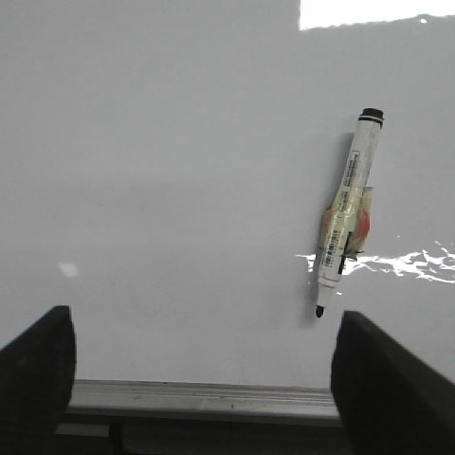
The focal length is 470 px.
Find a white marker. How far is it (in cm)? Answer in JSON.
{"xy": [345, 227], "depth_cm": 29.7}
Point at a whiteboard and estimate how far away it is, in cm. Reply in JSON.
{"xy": [124, 161], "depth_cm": 34.4}
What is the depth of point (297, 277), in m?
0.324
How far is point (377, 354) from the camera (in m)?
0.092
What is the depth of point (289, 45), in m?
0.333
